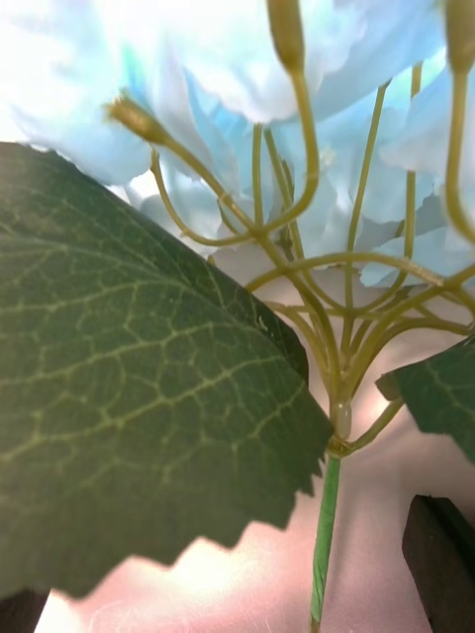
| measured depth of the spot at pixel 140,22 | 5.2 cm |
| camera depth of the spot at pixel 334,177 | 9.4 cm |
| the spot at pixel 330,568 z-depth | 10.5 cm |
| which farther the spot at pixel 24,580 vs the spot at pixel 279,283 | the spot at pixel 279,283 |
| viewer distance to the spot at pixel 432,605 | 8.5 cm |
